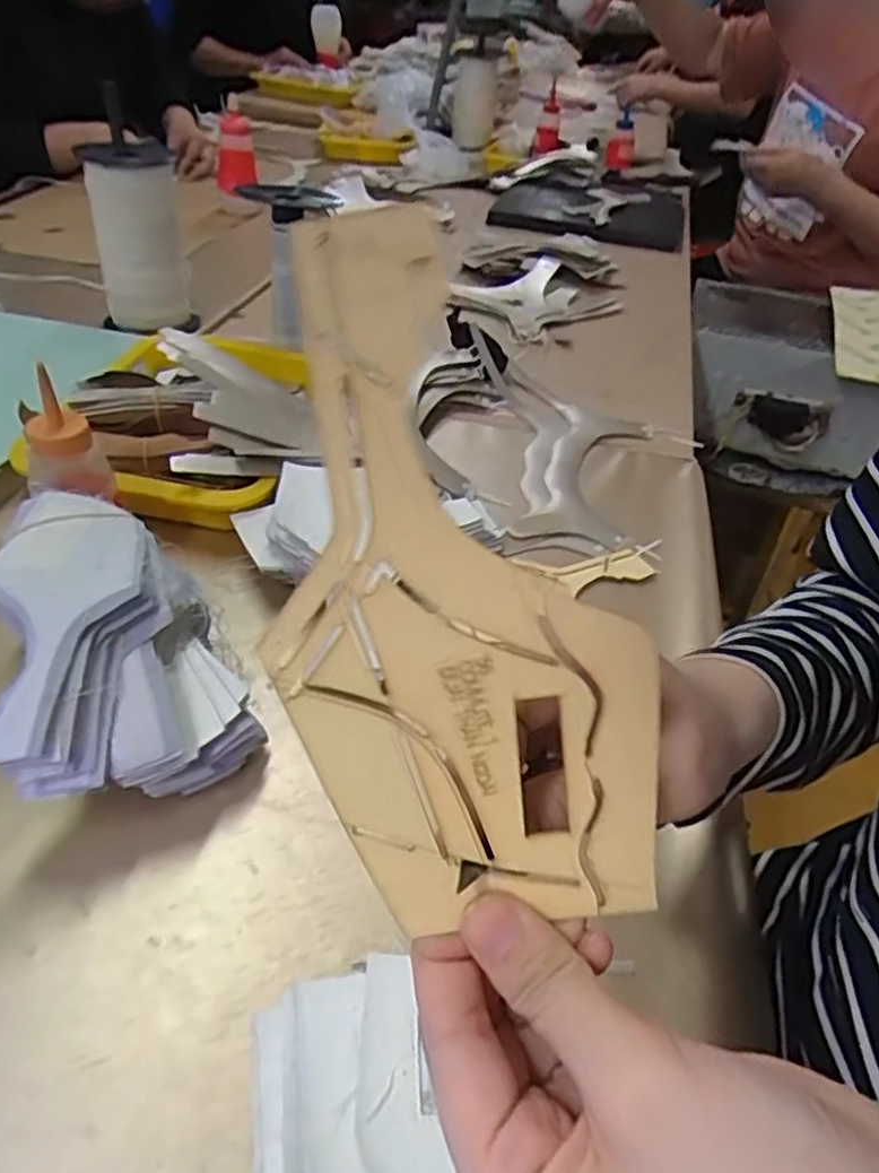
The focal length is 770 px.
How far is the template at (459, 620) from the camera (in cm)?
17.7
